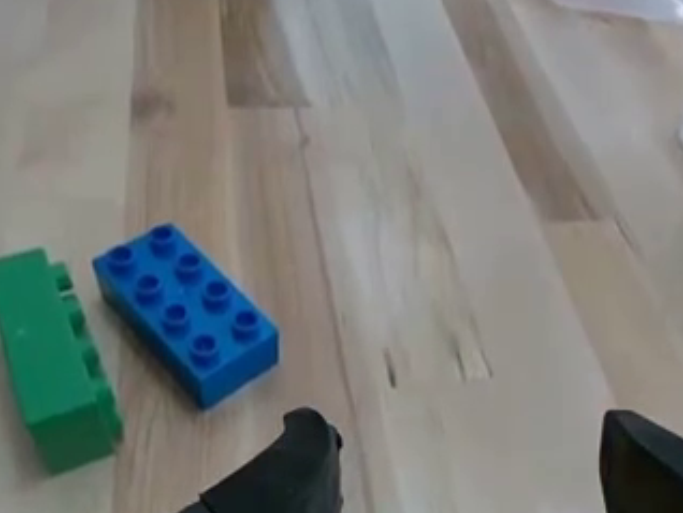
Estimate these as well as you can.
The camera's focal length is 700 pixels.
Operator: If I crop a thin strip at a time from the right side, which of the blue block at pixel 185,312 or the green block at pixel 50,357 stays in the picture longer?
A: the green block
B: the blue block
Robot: A
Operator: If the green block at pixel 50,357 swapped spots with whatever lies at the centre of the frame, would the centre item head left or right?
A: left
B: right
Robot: A
